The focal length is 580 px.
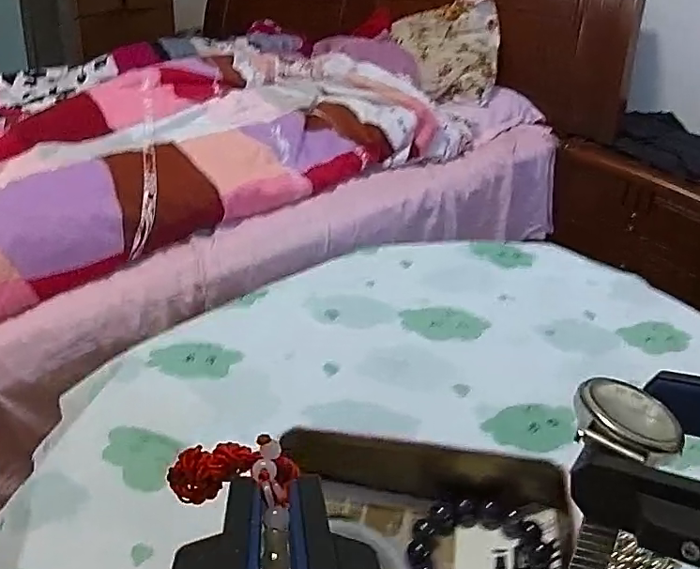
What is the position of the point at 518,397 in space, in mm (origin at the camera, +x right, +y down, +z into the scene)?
(116, 74, 378)

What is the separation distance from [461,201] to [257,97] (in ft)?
1.686

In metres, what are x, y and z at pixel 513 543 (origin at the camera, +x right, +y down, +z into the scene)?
(0.090, 0.132, 0.274)

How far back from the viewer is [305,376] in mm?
387

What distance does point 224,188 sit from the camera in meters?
0.952

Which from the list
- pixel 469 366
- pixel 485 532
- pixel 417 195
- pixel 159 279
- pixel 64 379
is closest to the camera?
pixel 485 532

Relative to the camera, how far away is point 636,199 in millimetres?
1403

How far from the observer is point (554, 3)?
59.69 inches

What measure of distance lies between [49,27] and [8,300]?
10.042ft

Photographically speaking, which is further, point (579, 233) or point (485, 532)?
point (579, 233)

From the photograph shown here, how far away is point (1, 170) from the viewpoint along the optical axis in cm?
84.2

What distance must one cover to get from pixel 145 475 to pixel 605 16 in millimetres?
1685

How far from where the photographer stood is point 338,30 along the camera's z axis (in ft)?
6.828

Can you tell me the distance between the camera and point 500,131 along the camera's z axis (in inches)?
60.00

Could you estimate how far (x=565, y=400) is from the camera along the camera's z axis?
0.376 meters

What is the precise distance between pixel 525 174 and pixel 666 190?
0.384 metres

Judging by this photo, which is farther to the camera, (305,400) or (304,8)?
(304,8)

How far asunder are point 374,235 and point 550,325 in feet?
2.178

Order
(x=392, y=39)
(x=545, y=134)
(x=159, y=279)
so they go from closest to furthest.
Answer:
(x=159, y=279) → (x=545, y=134) → (x=392, y=39)

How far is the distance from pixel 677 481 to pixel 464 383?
279mm

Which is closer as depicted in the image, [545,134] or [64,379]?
[64,379]

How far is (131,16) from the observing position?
9.804 ft

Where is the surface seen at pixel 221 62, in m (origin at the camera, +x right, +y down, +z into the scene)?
(-0.326, -0.603, 1.449)
